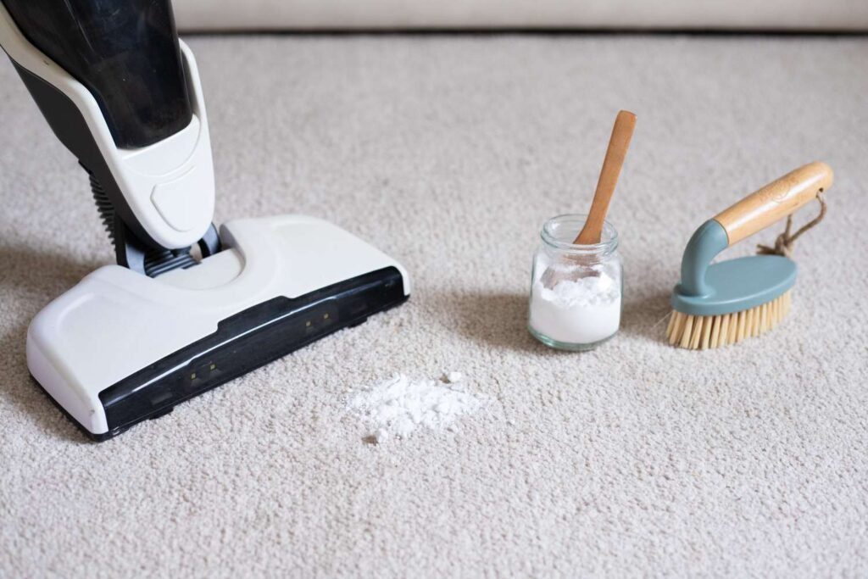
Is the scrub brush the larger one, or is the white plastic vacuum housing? the white plastic vacuum housing
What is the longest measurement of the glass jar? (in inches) 3.4 inches
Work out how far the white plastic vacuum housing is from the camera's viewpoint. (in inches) 34.0 inches
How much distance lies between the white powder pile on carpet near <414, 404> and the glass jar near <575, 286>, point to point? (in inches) 5.0 inches
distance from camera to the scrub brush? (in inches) 35.8 inches
